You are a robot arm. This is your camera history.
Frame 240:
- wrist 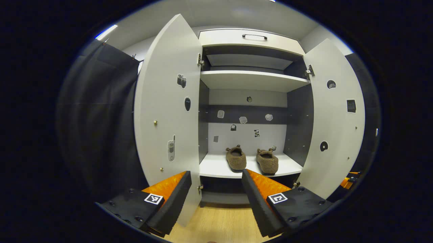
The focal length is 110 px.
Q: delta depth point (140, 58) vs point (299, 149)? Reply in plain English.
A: Along the optical axis, point (140, 58) is offset behind point (299, 149) by 16.3 in.
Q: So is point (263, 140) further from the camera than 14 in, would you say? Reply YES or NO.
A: YES.
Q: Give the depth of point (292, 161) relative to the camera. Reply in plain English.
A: The camera's distance to point (292, 161) comes out to 16.7 in.
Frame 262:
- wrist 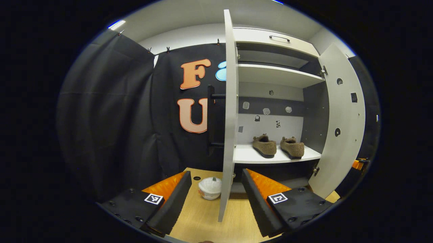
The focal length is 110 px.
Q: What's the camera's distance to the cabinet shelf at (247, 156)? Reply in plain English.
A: The z-distance from the camera to the cabinet shelf at (247, 156) is 18.3 in.
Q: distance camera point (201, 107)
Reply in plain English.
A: Seen from the camera, point (201, 107) lies at a depth of 33.0 in.
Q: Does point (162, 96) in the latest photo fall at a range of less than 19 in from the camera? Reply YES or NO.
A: NO.
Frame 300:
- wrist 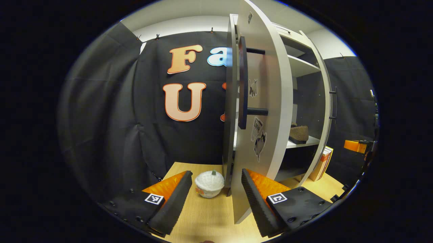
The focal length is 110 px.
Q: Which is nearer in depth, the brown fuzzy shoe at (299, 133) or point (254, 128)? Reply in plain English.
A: Of point (254, 128) and the brown fuzzy shoe at (299, 133), the one nearer the lens is point (254, 128).
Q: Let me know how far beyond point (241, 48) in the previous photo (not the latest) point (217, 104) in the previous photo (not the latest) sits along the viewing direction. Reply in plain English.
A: The range offset of point (217, 104) in the previous photo (not the latest) beyond point (241, 48) in the previous photo (not the latest) is 14.9 in.
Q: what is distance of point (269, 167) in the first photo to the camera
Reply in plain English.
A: Point (269, 167) in the first photo appears at a camera distance of 12.5 in.
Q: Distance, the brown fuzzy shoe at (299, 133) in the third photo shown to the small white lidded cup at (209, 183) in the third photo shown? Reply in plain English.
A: The brown fuzzy shoe at (299, 133) in the third photo shown and the small white lidded cup at (209, 183) in the third photo shown are 17.2 in apart.
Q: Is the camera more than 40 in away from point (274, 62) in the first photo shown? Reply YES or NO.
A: NO.
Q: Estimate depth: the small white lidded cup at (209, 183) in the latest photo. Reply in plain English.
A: The distance from the camera to the small white lidded cup at (209, 183) in the latest photo is 15.1 in.
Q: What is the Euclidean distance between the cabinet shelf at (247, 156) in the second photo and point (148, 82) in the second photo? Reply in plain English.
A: The 3D distance between the cabinet shelf at (247, 156) in the second photo and point (148, 82) in the second photo comes to 40.0 in.
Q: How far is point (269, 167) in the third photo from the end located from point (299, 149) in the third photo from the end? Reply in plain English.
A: Point (269, 167) in the third photo from the end and point (299, 149) in the third photo from the end are 9.7 in apart.
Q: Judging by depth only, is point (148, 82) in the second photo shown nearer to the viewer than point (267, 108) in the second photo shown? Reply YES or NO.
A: NO.
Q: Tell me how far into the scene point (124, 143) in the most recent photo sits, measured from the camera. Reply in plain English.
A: Looking through the camera, point (124, 143) in the most recent photo is about 21.1 in away.
